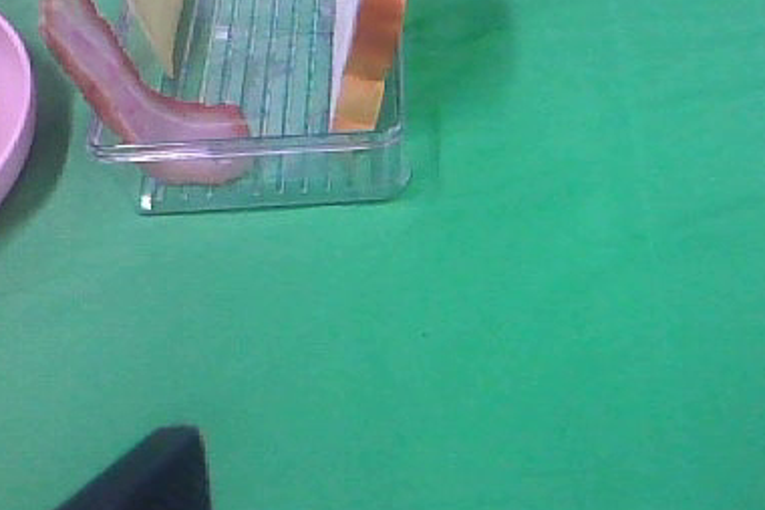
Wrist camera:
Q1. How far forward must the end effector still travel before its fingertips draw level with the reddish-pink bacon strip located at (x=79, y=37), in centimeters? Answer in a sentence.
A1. Along the tool axis, the reddish-pink bacon strip located at (x=79, y=37) sits beyond the tool tip by 32.3 centimeters.

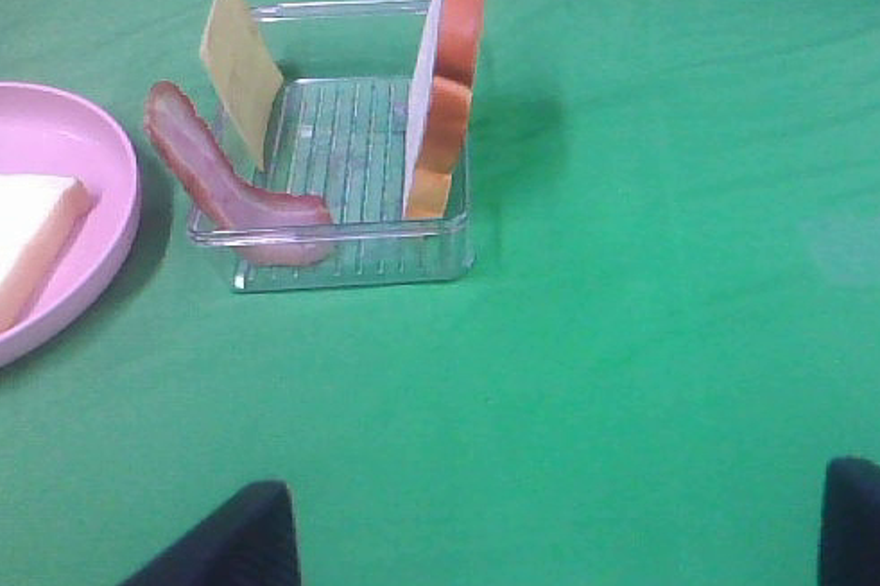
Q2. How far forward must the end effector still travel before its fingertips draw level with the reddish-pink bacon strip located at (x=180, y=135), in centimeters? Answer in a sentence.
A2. Along the tool axis, the reddish-pink bacon strip located at (x=180, y=135) sits beyond the tool tip by 32.3 centimeters.

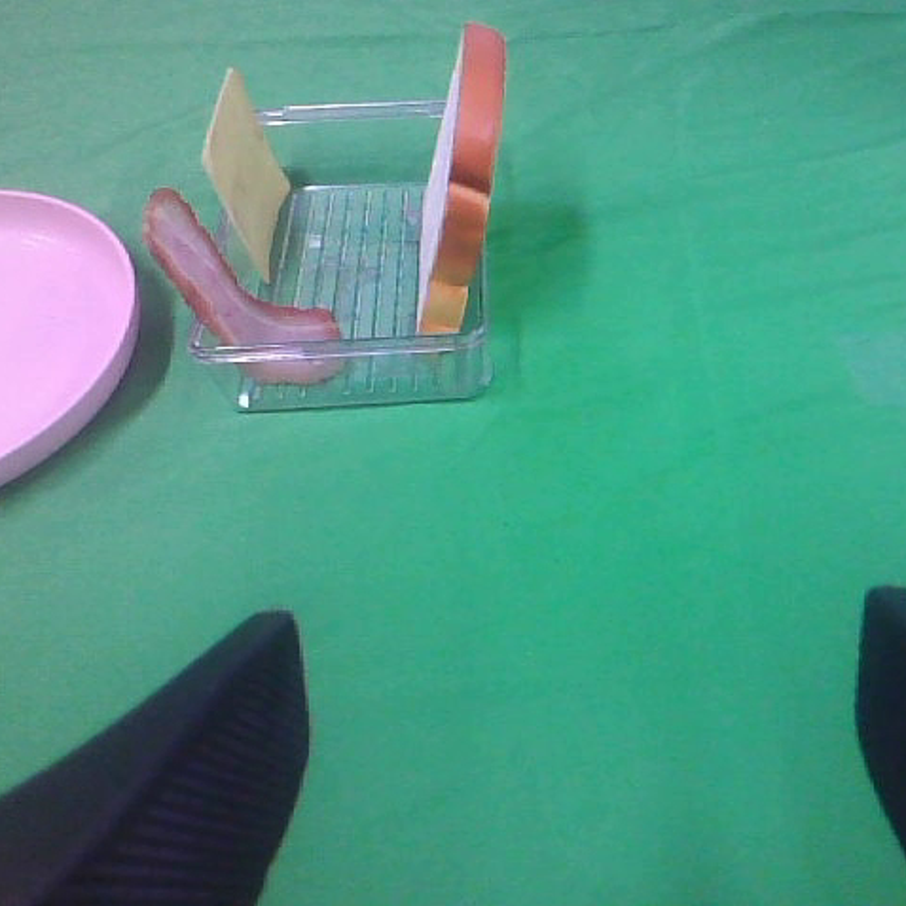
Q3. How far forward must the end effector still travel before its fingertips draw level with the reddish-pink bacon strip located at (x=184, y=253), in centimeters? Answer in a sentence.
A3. Along the tool axis, the reddish-pink bacon strip located at (x=184, y=253) sits beyond the tool tip by 32.3 centimeters.

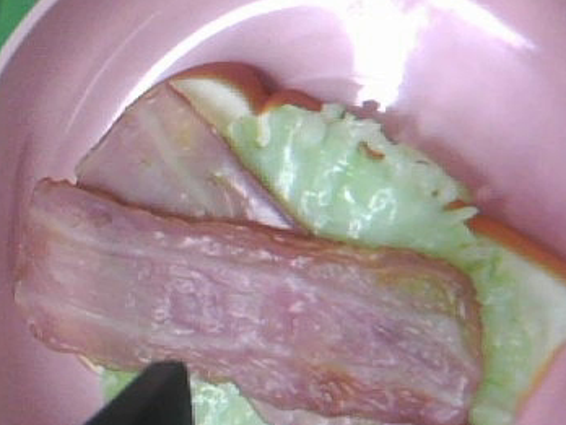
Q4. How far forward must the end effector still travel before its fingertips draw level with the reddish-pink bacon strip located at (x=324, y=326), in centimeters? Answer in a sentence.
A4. Along the tool axis, the reddish-pink bacon strip located at (x=324, y=326) sits beyond the tool tip by 7.4 centimeters.

